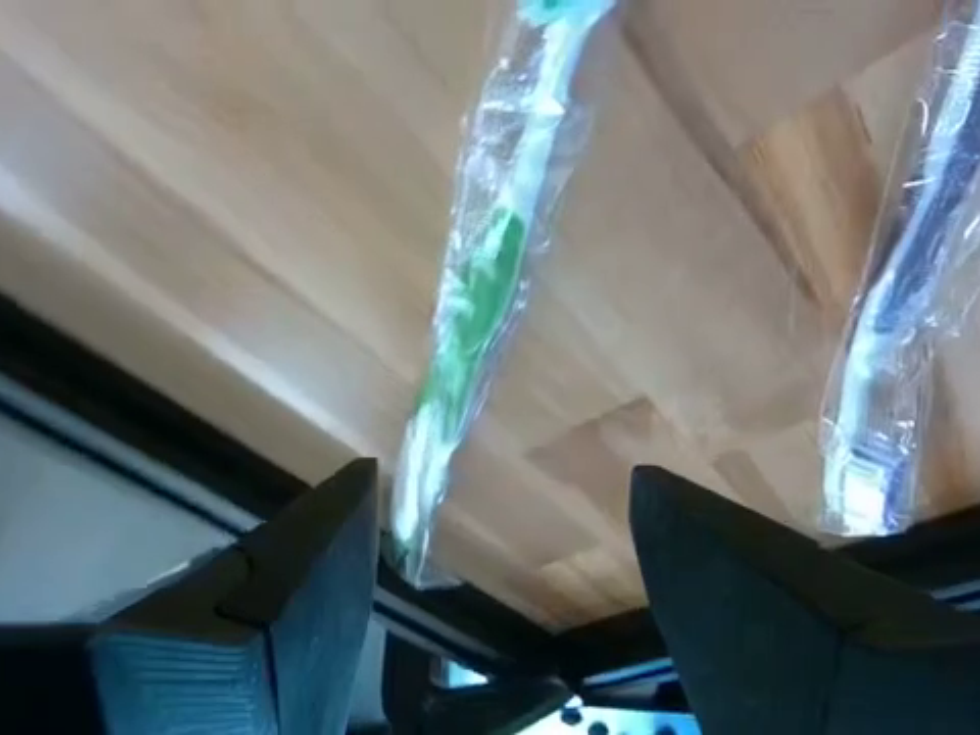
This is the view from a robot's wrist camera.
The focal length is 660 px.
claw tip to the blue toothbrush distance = 3.8 in
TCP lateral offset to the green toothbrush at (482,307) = 0.1 in to the left
